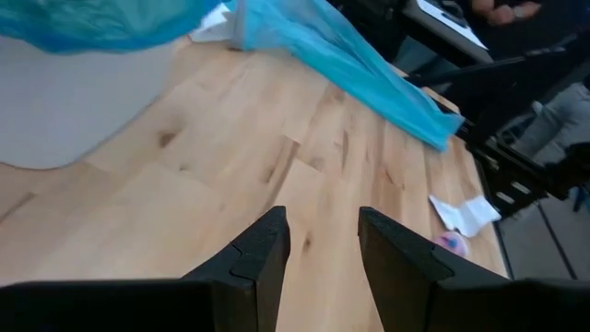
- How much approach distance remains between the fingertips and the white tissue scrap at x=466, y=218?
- That'd be 31.4 centimeters.
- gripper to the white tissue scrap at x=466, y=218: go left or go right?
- It's right for the white tissue scrap at x=466, y=218.
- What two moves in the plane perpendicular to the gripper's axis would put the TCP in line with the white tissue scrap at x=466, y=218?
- It's 25.1 centimeters to the right and 17.4 centimeters down in the gripper's frame.
